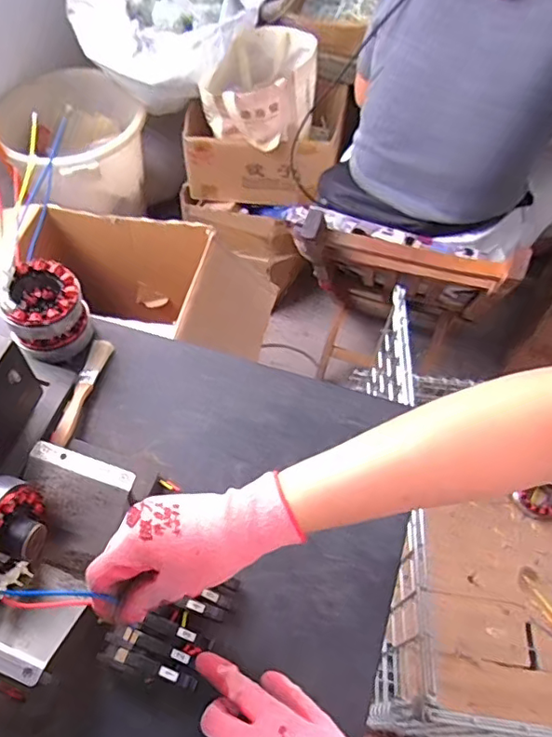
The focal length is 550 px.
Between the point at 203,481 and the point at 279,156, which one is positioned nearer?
the point at 203,481

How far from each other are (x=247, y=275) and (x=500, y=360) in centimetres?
77.5

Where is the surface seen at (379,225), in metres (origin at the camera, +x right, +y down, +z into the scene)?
(0.172, -0.253, 1.063)

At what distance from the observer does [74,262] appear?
1.265 m

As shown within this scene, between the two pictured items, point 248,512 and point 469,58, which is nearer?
point 248,512

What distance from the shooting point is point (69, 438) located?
530 mm

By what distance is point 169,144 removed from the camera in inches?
69.67

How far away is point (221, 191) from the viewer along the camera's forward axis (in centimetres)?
145.8

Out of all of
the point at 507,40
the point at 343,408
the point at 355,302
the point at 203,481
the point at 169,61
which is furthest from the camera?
the point at 355,302

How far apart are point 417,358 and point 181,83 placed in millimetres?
916

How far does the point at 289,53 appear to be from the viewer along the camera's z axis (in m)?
1.325

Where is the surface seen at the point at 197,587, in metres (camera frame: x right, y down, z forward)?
(-0.055, 0.147, 0.353)

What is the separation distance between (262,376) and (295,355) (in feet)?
3.192

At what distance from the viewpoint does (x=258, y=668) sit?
1.385ft

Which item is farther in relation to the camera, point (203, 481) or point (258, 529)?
point (203, 481)

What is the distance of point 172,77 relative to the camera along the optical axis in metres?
1.279

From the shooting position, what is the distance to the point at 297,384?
1.992ft

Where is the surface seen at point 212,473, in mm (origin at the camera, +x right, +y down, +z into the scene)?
(-67, 105, 537)

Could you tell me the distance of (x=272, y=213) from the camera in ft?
4.877

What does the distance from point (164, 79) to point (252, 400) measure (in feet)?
3.237

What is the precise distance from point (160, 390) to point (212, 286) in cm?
57.0

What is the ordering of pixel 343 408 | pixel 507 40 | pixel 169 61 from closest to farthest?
1. pixel 343 408
2. pixel 507 40
3. pixel 169 61

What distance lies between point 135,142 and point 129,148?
24mm
